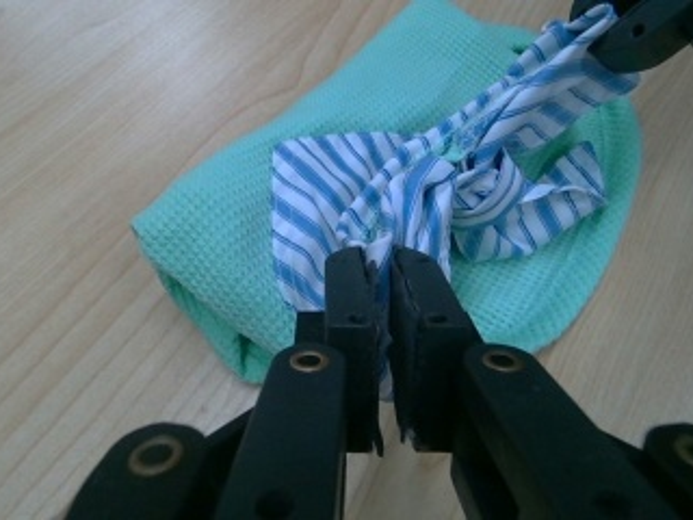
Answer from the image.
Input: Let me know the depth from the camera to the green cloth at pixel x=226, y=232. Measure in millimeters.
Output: 117 millimeters, roughly.
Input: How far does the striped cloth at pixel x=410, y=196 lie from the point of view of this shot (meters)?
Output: About 0.121 meters from the camera.
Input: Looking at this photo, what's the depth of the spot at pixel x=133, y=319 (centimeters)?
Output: The depth is 15.5 centimeters.
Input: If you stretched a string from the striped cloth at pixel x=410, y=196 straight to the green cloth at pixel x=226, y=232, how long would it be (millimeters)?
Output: I get 48 millimeters.
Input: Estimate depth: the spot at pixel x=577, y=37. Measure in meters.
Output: The depth is 0.133 meters.
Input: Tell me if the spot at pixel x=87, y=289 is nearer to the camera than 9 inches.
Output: Yes.
